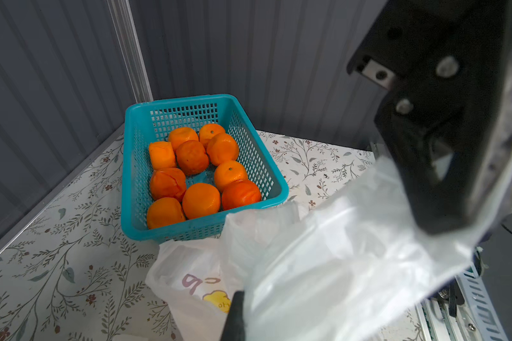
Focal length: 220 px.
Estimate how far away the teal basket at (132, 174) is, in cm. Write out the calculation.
True span ≈ 26.5 cm
Opposite edges: (122, 175), (273, 159)
Span in the image = √((273 - 122)² + (175 - 159)²) = 152 px
Depth = focal length × true span / span in the image = 220 × 26.5 / 152 = 38.4 cm
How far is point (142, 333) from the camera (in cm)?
30.8
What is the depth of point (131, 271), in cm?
36.2
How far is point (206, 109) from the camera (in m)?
0.561
